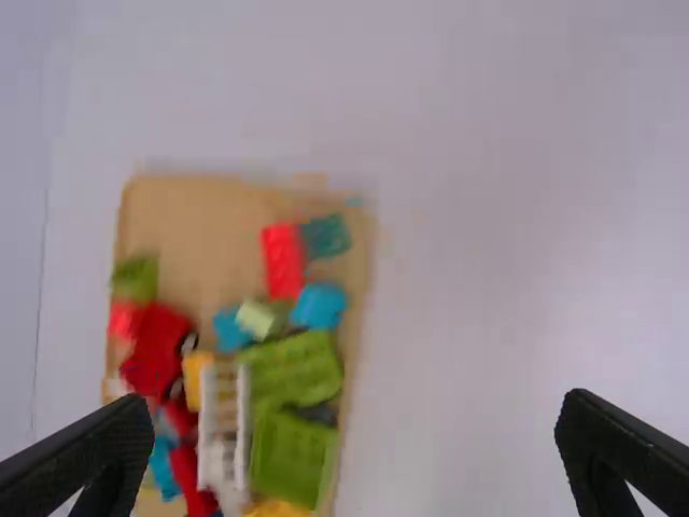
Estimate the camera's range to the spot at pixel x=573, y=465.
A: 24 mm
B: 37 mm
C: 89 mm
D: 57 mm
C
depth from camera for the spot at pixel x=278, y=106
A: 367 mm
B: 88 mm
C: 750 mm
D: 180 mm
A
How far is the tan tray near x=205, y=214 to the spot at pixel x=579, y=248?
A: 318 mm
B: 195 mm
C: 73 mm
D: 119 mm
A
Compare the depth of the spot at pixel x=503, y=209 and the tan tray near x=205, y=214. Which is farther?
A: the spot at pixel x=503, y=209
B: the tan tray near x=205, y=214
B
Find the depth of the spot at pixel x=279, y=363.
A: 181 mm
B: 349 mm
B
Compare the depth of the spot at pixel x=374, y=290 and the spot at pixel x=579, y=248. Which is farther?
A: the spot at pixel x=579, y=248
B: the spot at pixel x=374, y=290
B
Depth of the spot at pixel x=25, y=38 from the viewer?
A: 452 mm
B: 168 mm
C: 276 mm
A
